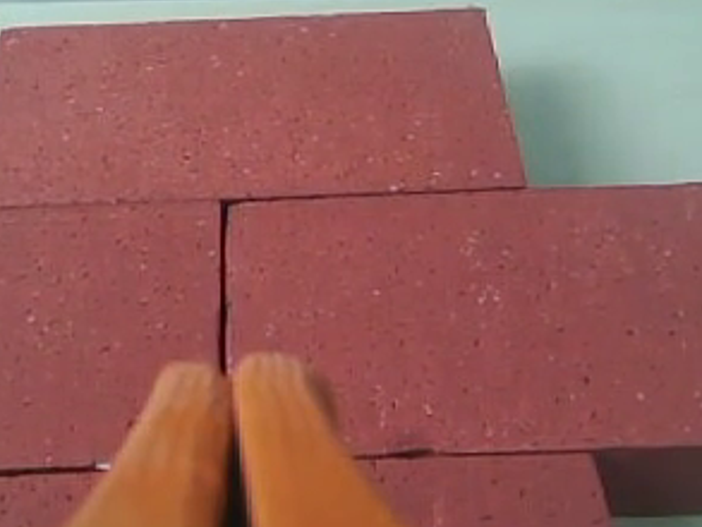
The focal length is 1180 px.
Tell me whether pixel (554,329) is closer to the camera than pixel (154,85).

Yes

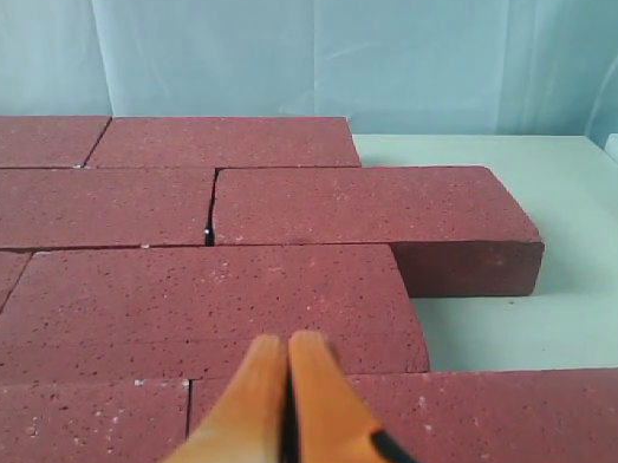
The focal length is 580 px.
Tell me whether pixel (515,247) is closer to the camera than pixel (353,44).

Yes

